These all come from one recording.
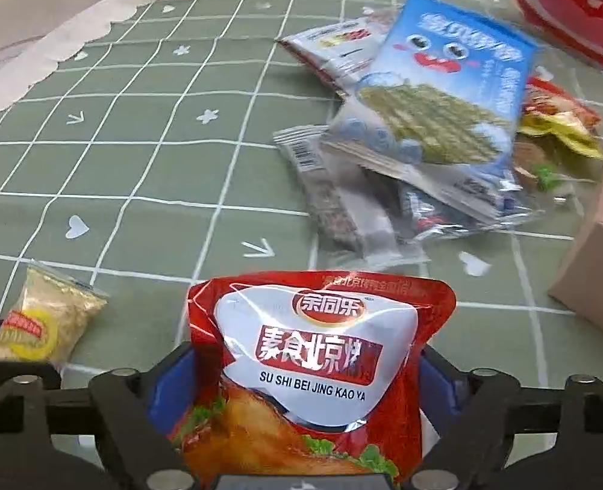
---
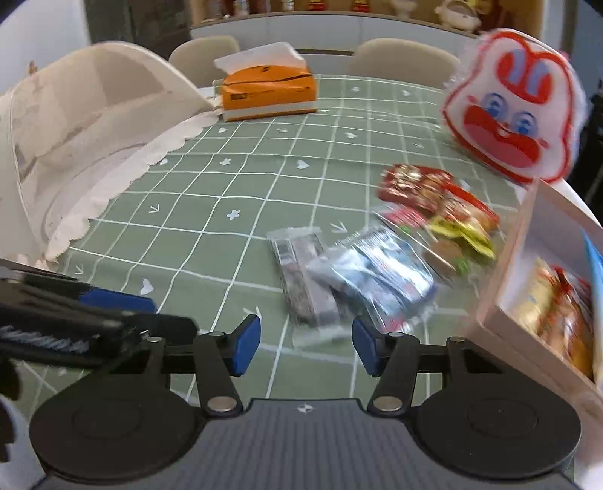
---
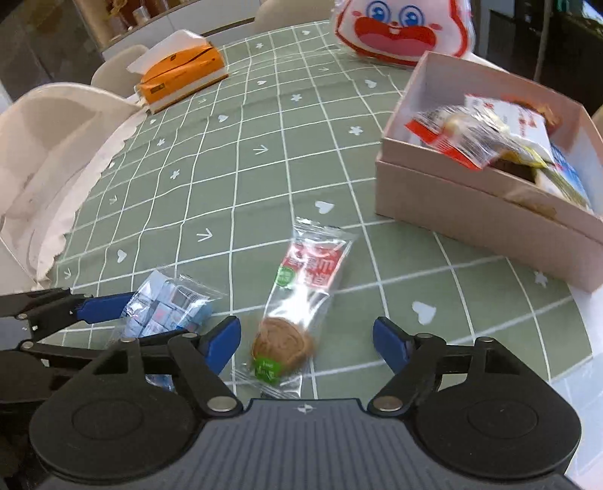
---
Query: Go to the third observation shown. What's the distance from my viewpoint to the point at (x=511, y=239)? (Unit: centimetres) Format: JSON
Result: {"answer_cm": 15.0}
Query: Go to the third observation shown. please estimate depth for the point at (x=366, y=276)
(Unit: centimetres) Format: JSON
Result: {"answer_cm": 17.9}
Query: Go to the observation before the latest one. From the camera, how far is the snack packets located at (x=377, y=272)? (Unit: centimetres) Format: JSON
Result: {"answer_cm": 20.2}
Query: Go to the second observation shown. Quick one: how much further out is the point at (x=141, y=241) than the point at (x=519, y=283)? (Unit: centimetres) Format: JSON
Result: {"answer_cm": 4.6}
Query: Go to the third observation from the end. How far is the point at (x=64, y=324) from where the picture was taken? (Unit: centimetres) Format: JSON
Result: {"answer_cm": 16.4}
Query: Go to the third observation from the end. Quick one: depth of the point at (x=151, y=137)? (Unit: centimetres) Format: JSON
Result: {"answer_cm": 26.2}
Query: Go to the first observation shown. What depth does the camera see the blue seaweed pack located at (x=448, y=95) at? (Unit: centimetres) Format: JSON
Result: {"answer_cm": 21.6}
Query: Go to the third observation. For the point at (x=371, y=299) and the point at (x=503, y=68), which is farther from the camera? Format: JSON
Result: {"answer": "point at (x=503, y=68)"}
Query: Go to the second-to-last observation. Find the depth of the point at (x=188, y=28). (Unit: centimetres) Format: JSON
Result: {"answer_cm": 101.0}
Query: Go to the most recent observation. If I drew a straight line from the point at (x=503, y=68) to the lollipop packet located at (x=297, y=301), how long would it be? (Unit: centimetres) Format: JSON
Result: {"answer_cm": 238.5}
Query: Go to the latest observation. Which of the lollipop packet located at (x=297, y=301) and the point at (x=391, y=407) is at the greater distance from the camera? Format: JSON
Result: {"answer": "lollipop packet located at (x=297, y=301)"}
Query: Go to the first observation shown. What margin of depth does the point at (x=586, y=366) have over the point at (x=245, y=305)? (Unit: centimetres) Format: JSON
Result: {"answer_cm": 3.3}
